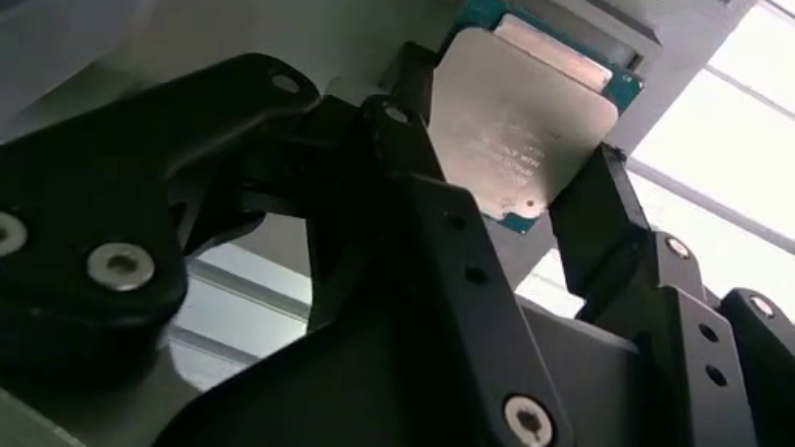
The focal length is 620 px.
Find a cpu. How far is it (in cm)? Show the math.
Pixel: (520, 117)
Edges: (434, 73), (586, 159)
Size in pixels = √((586 − 434)² + (159 − 73)²) = 175 px
Physical size ≈ 4.2 cm
Distance from the camera = focal length × physical size / size in pixels = 620 × 4.2 / 175 = 14.9 cm
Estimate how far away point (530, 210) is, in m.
0.15
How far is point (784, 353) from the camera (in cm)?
9.9
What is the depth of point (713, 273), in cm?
22.0
